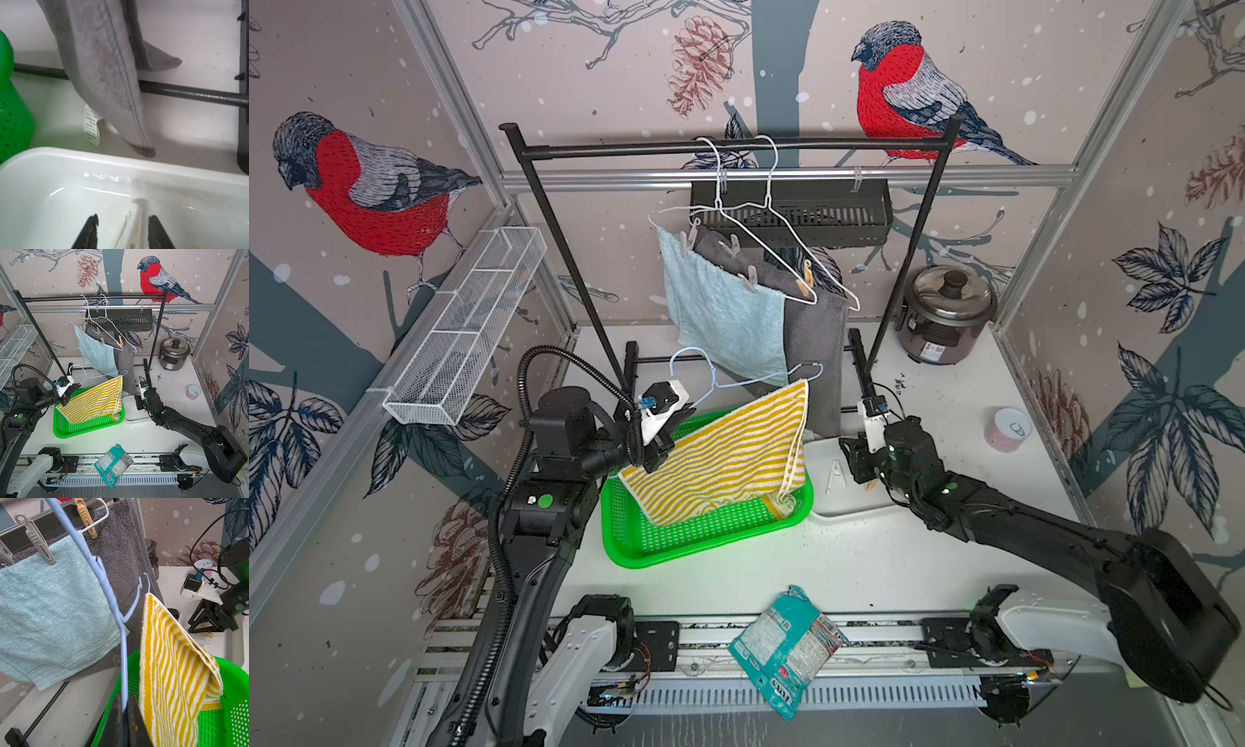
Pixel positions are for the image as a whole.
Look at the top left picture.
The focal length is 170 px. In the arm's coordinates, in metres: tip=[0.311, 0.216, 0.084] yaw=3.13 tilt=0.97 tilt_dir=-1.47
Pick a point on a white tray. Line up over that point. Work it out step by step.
White tray: pixel (65, 158)
Going straight down, the gripper lands at: (133, 225)
Error right in the image ≈ -0.044 m
Error up in the image ≈ 0.039 m
Image right, in the arm's axes = (cos(yaw), sin(yaw)) = (cos(3.13), sin(3.13)) = (-1.000, 0.012)
Image up, in the arm's axes = (-sin(yaw), cos(yaw)) = (-0.012, -1.000)
Move = error right * image right + error up * image up = -0.044 * (-1.000, 0.012) + 0.039 * (-0.012, -1.000) = (0.044, -0.040) m
Target = tip + move = (0.311, 0.216) + (0.044, -0.040) = (0.355, 0.176) m
Distance to move = sqrt(0.044^2 + (-0.040)^2) = 0.059 m
Lined up before the move (within 0.02 m)? 0.059 >= 0.02, so no
